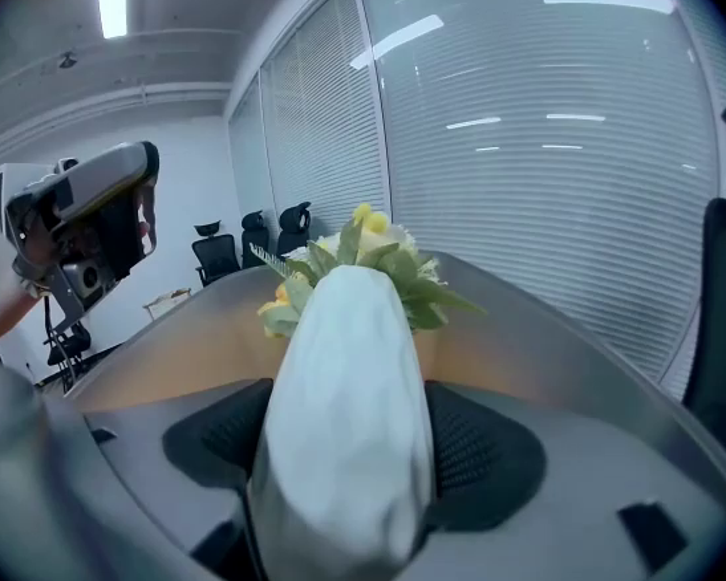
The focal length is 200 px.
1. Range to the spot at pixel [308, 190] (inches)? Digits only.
42.5
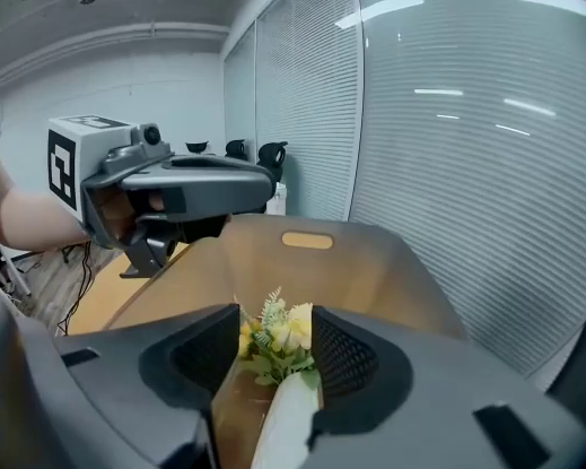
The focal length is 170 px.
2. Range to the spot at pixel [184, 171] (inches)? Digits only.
3.5
